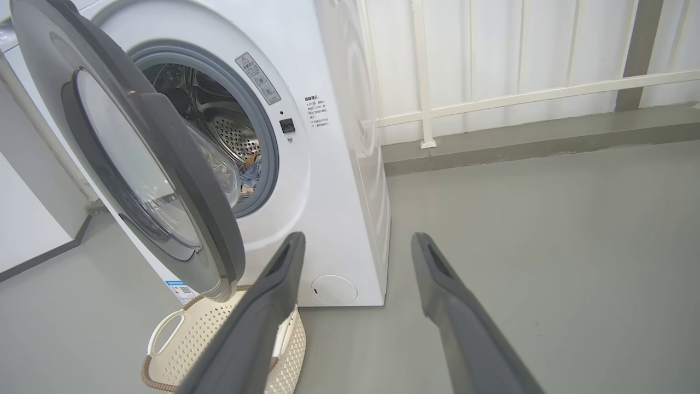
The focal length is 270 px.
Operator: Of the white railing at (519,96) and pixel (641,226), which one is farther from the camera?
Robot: My answer is the white railing at (519,96).
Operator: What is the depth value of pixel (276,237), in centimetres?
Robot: Somewhere near 54 cm.
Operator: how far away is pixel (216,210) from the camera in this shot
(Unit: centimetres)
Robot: Roughly 27 cm from the viewpoint.
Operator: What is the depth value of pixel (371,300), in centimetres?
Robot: The depth is 58 cm.
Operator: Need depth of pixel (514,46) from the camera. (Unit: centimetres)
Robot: Looks like 98 cm.
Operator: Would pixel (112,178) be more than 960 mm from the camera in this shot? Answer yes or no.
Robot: no
